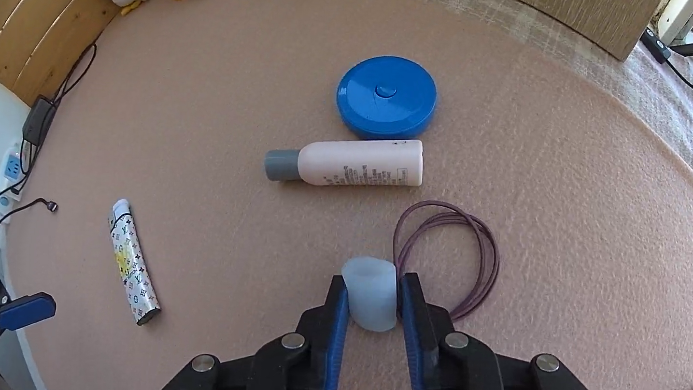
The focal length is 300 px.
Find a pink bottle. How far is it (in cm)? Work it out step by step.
Pixel: (358, 164)
Opposite edges: (343, 141), (343, 185)
Size in the image = 185 - 141 = 44 px
Physical size: about 1.9 cm
Distance = focal length * physical size / size in the image = 300 * 1.9 / 44 = 13.0 cm
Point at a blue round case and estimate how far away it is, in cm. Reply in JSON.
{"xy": [387, 103], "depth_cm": 13.7}
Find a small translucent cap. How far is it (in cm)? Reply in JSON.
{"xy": [371, 293], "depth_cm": 11.0}
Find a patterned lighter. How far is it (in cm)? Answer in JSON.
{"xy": [132, 264], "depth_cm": 13.2}
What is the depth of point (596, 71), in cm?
14.9
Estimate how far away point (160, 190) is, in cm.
15.4
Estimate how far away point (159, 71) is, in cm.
18.8
